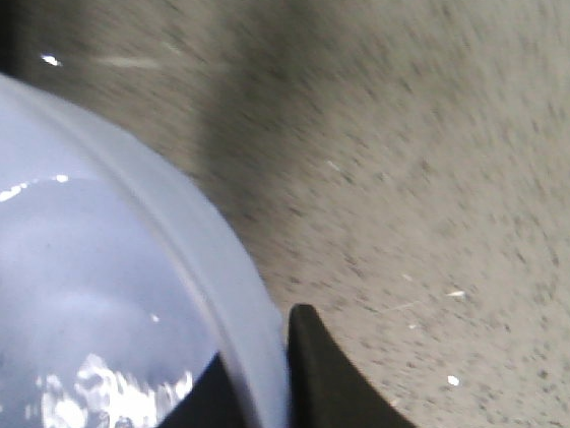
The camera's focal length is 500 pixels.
Tell me how far into the scene the point at column 125, row 104 sits, measured from the camera.
(a) 8.8 inches (b) 29.8 inches (c) 16.2 inches
Answer:
a
Depth of the point at column 192, row 235 from the viewer?
(a) 2.2 inches (b) 3.4 inches
Answer:
b
Checking: how far is the point at column 347, row 126 from my camera right now?
(a) 8.3 inches (b) 3.0 inches (c) 13.8 inches (d) 5.0 inches
Answer:
a
Range to the point at column 321, row 137?
(a) 39.3 inches (b) 18.1 inches (c) 8.3 inches (d) 3.8 inches
Answer:
c
